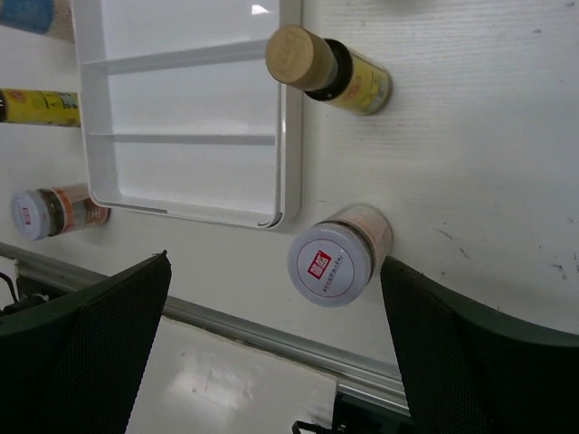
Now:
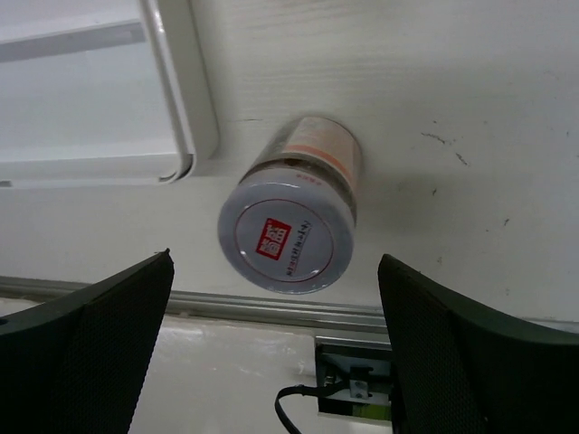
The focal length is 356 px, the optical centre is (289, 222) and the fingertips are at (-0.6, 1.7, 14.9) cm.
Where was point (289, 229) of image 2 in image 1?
[329, 259]
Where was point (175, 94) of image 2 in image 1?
[282, 173]
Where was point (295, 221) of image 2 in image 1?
[334, 255]
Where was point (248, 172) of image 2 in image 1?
[313, 225]
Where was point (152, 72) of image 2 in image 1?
[271, 161]
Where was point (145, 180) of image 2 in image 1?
[249, 223]
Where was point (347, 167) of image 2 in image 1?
[375, 236]
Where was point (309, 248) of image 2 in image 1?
[339, 274]
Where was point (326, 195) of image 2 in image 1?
[356, 244]
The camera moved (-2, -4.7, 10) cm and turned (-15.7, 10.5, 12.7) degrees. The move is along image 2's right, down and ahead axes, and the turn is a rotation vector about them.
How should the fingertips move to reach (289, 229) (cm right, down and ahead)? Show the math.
Match in image 1: (329, 259)
Lens distortion: small
With the camera's turn undone = (329, 259) rotated by (15.7, -10.5, -12.7) degrees = (260, 159)
Disparity in y = 159 - 229 = -70 px
Pixels from centre = 159 - 222 = -63 px
Depth = (focal length * move down - pixels from centre * move ahead) / disparity = (356 * (-4.7) - (-63) * 10) / (-70) = (-1673.2 - (-630)) / (-70) = -1043.2 / (-70) = 14.9 cm
Right of the camera = (x - centre x) * depth / focal length = (289 - 289) * 14.9 / 356 = 0.0 cm
Down from the camera = (y - centre y) * depth / focal length = (229 - 222) * 14.9 / 356 = 0.3 cm
Offset = (right, down, depth) - fingertips = (0.0, 0.3, 14.9) - (-0.6, 1.7, 14.9) = (0.6, -1.4, 0.0) cm
Between the fingers? maybe
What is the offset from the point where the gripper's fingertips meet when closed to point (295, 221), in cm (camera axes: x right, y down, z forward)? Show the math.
Match in image 1: (334, 255)
Lens distortion: small
With the camera's turn undone = (334, 255) rotated by (15.7, -10.5, -12.7) degrees = (264, 154)
Disparity in y = 154 - 221 = -67 px
Pixels from centre = 154 - 222 = -68 px
Depth = (focal length * move down - pixels from centre * move ahead) / disparity = (356 * (-4.7) - (-68) * 10) / (-67) = (-1673.2 - (-680)) / (-67) = -993.2 / (-67) = 14.8 cm
Right of the camera = (x - centre x) * depth / focal length = (295 - 289) * 14.8 / 356 = 0.2 cm
Down from the camera = (y - centre y) * depth / focal length = (221 - 222) * 14.8 / 356 = 0.0 cm
Offset = (right, down, depth) - fingertips = (0.2, 0.0, 14.8) - (-0.6, 1.7, 14.9) = (0.8, -1.7, -0.1) cm
Between the fingers? maybe
